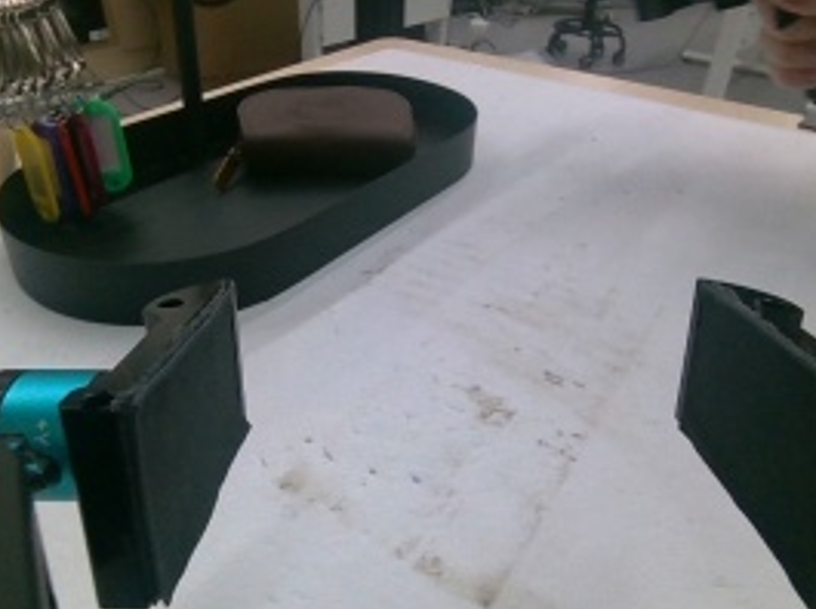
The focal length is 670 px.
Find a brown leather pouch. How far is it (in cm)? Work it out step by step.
Position in the image: (318, 130)
Edges: (241, 137), (413, 126)
Apparent size = √((413 - 241)² + (137 - 126)²) = 172 px
Actual size ≈ 10.1 cm
Depth = focal length × actual size / apparent size = 670 × 10.1 / 172 = 39.3 cm
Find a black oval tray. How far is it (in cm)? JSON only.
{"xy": [180, 235], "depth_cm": 33.5}
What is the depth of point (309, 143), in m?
0.39
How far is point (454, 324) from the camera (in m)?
0.28
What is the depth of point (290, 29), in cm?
262.6
